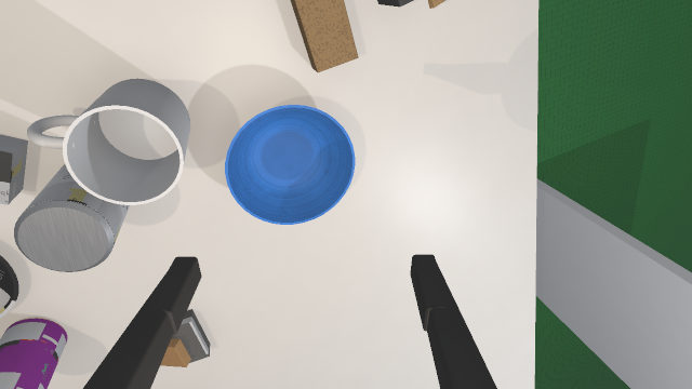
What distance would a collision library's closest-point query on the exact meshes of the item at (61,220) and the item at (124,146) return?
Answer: Approx. 1.0 cm.
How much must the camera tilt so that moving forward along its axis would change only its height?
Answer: Approx. 32°.
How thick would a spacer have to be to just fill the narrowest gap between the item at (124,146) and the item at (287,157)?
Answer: Approx. 3.9 cm.
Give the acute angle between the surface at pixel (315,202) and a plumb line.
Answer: Approx. 33°.
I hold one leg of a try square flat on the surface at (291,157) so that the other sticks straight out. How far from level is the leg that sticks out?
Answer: Approx. 90°.
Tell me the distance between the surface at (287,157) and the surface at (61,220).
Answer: Approx. 23.2 cm.
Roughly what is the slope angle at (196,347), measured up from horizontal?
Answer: Approx. 1°.
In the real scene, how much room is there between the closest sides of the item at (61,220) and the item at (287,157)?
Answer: Approx. 10.1 cm.
